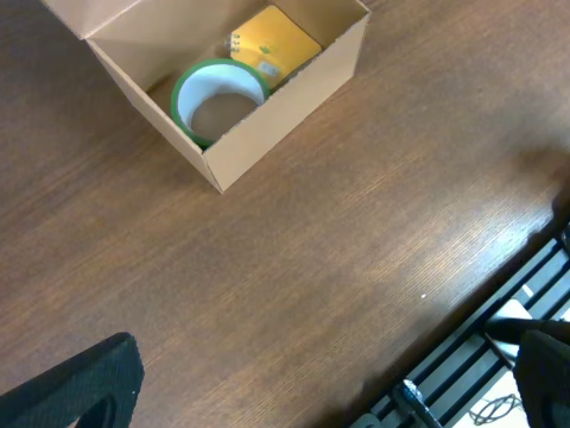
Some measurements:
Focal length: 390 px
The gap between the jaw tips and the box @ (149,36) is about 35.1 cm.
